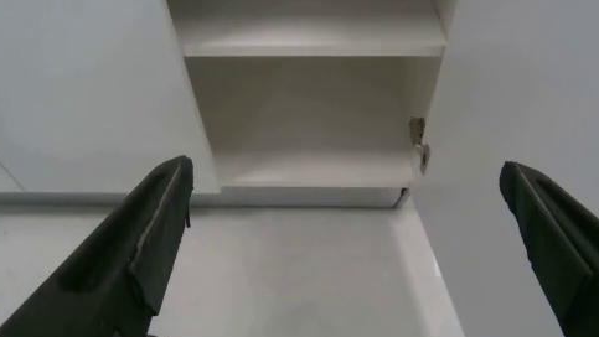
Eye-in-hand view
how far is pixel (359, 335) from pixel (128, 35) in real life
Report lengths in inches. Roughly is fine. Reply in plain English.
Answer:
The segment joining pixel (128, 35) and pixel (359, 335) has a length of 23 inches.
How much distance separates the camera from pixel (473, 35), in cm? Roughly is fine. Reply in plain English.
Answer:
From the lens, pixel (473, 35) is about 47 centimeters away.
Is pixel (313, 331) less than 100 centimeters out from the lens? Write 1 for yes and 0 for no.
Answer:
1
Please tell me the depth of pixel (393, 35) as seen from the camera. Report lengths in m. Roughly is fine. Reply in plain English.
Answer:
In this image, the depth of pixel (393, 35) is roughly 0.57 meters.
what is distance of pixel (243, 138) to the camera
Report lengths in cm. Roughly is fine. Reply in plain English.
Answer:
The camera sees pixel (243, 138) at a depth of 83 centimeters.
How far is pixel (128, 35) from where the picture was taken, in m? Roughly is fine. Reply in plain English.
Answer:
Measured from the camera, pixel (128, 35) is 0.54 meters away.
